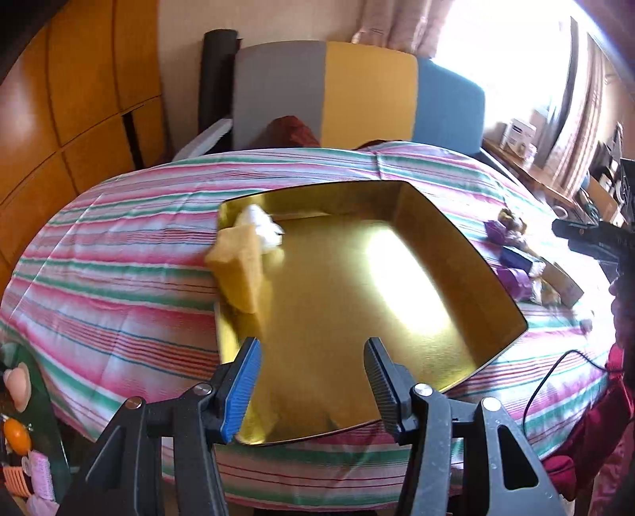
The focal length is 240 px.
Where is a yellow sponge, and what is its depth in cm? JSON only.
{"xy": [234, 260], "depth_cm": 18.8}
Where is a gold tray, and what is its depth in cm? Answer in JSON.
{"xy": [369, 260], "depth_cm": 28.8}
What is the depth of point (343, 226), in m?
0.329
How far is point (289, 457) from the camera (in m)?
0.151
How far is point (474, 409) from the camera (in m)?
0.062
